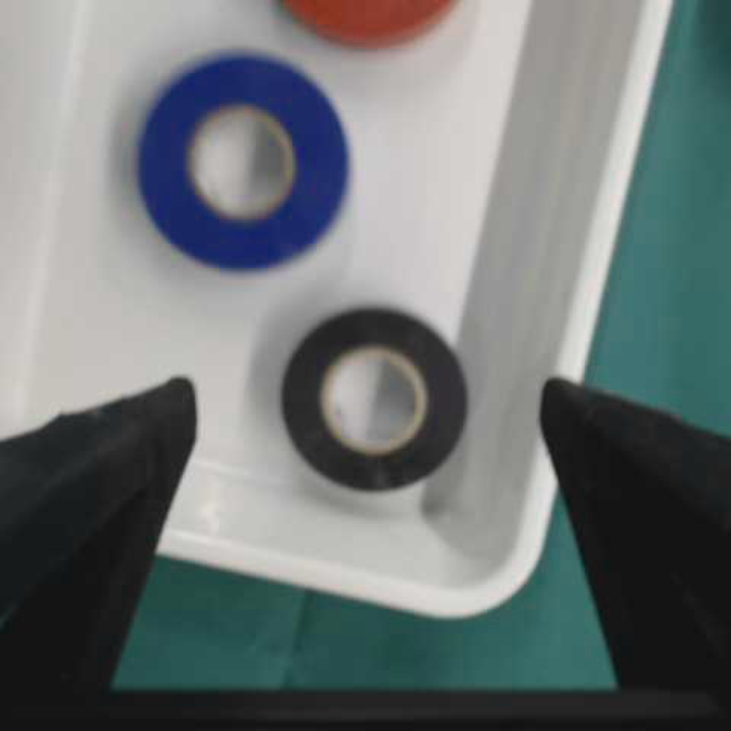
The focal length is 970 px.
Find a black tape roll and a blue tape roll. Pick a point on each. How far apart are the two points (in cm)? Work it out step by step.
Black tape roll: at (384, 331), depth ≈ 34.0 cm
Blue tape roll: at (238, 79), depth ≈ 33.0 cm
Difference across the image ≈ 9.9 cm
Depth difference = 34.0 - 33.0 = 1.0 cm
Total distance = √(difference across the image² + depth difference²) = √(9.9² + 1.0²) = 10.0 cm
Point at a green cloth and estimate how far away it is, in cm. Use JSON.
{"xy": [725, 334], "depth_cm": 35.4}
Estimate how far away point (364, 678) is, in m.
0.374
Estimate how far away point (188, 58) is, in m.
0.349
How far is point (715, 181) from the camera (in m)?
0.348
